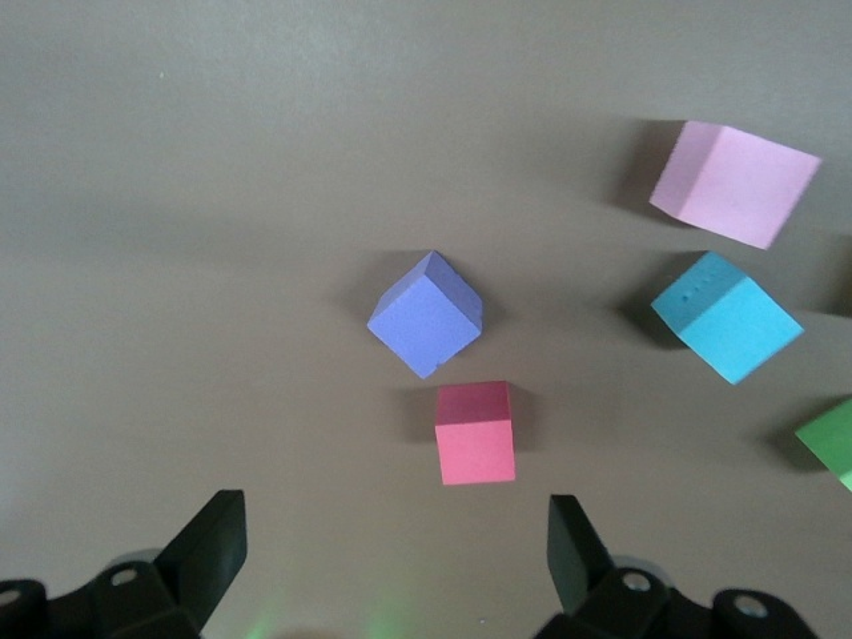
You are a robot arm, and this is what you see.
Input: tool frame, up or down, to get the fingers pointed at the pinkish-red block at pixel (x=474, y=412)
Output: down
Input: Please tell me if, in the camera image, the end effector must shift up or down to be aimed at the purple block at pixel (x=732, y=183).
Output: up
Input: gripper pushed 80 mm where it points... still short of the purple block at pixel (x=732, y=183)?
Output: Yes
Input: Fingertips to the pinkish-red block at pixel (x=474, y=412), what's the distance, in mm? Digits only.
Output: 253
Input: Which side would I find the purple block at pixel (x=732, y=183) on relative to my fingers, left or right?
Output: right
